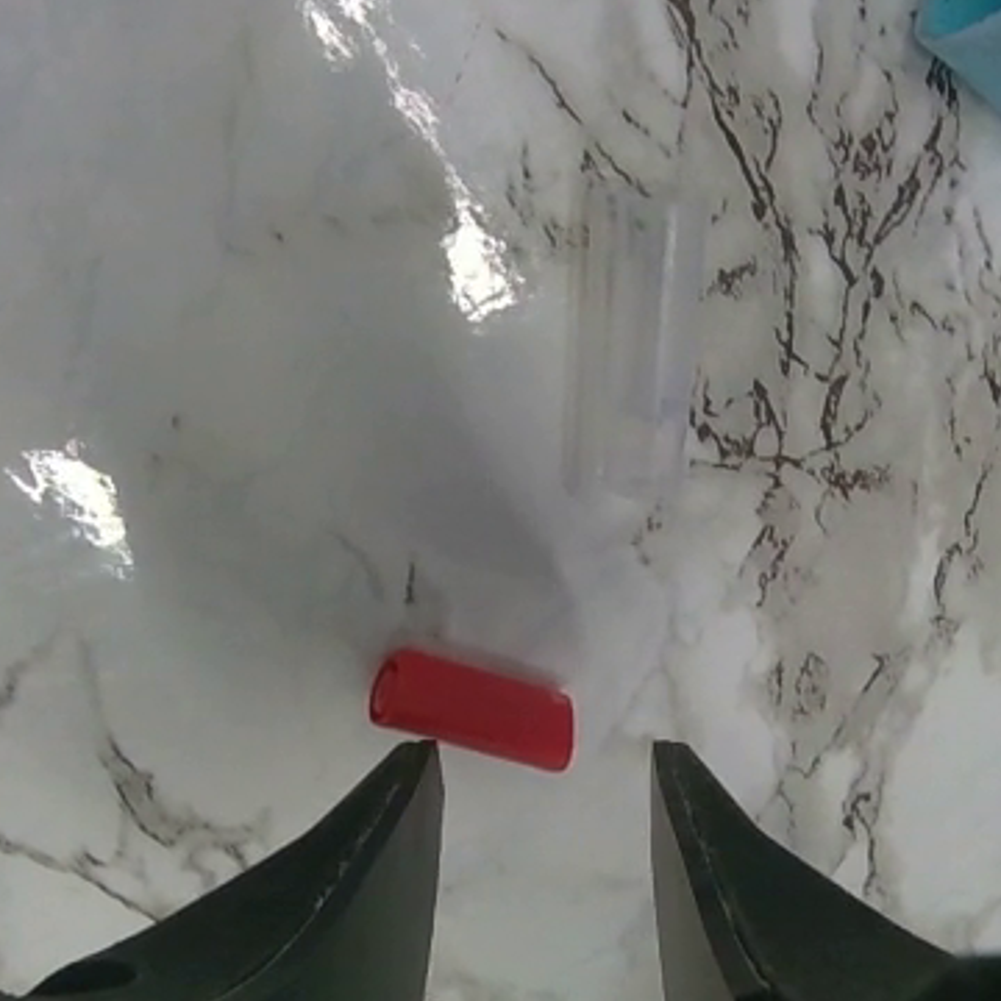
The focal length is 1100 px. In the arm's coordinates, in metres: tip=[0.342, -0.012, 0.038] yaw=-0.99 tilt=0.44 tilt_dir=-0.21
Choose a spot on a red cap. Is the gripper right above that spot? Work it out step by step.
Red cap: at (462, 704)
Going straight down, the gripper lands at: (501, 671)
Gap right in the picture: about -0.006 m
Gap up in the picture: about -0.002 m
Picture right, in the arm's axes = (cos(yaw), sin(yaw)) = (cos(-0.99), sin(-0.99)) = (0.549, -0.836)
Picture up, in the arm's axes = (-sin(yaw), cos(yaw)) = (0.836, 0.549)
Move = gap right * picture right + gap up * picture up = -0.006 * (0.549, -0.836) + (-0.002) * (0.836, 0.549) = (-0.005, 0.004) m
Goal = tip + move = (0.342, -0.012) + (-0.005, 0.004) = (0.337, -0.008) m
Length of the move = sqrt((-0.005)^2 + 0.004^2) = 0.006 m
Lined up (within 0.02 m)? 0.006 < 0.02, so yes
